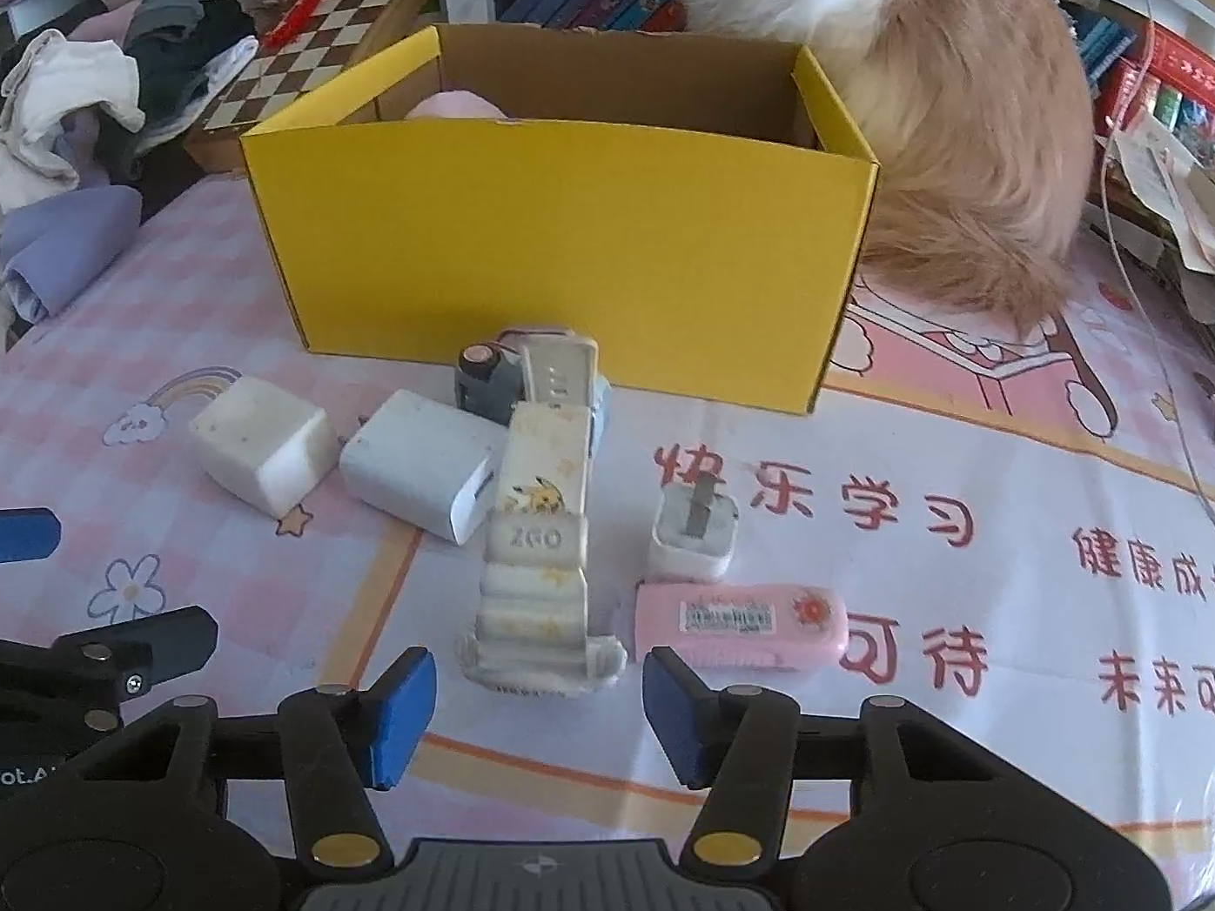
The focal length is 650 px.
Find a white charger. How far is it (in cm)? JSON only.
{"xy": [419, 477], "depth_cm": 21.4}
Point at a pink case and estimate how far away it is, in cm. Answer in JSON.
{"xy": [741, 625], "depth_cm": 18.3}
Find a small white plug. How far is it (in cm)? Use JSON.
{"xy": [693, 533], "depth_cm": 19.1}
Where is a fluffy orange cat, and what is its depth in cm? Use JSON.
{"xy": [949, 85], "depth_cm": 25.1}
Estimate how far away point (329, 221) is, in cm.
23.3
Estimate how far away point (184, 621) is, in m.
0.15
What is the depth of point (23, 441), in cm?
28.1
